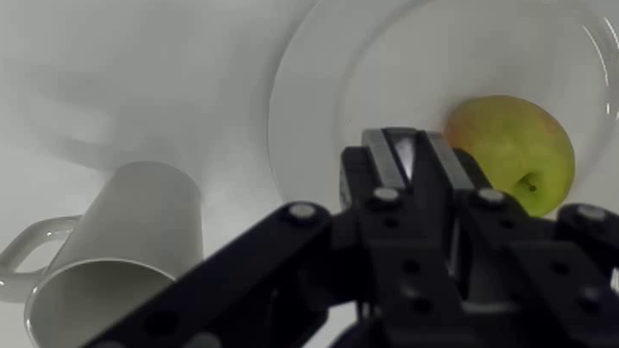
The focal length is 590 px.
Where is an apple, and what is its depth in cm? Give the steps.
Position in the image: (512, 138)
Endpoints: (469, 99), (567, 195)
Span in the image = √((567 - 469)² + (195 - 99)²) = 137 px
Actual span ≈ 7.1 cm
Depth = focal length × actual span / span in the image = 590 × 7.1 / 137 = 30.6 cm
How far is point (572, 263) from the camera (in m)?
0.097
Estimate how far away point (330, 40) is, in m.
0.323
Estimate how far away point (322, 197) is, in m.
0.366
